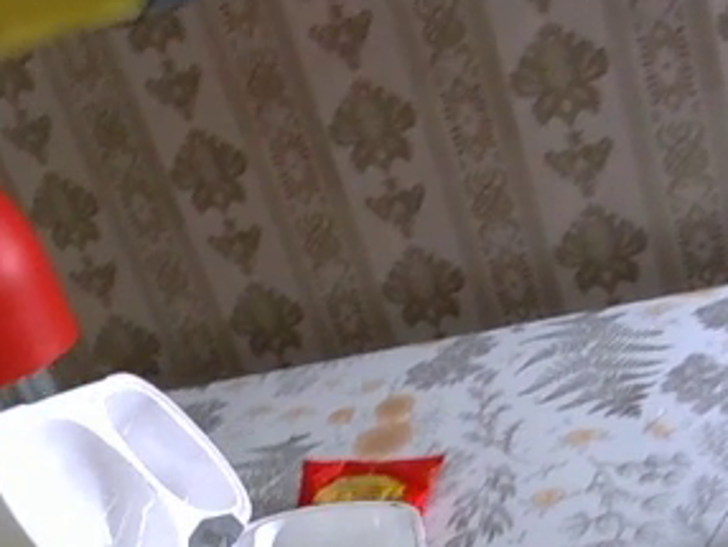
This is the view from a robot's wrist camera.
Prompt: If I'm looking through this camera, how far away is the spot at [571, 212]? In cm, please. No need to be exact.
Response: Approximately 75 cm

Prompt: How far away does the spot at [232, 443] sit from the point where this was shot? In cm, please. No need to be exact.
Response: Approximately 70 cm

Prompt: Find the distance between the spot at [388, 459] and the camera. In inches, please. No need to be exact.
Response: Approximately 24 in

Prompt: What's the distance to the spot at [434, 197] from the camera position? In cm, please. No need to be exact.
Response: Approximately 77 cm

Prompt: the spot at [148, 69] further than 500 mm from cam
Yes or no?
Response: Yes

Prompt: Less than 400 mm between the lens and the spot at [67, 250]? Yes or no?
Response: No

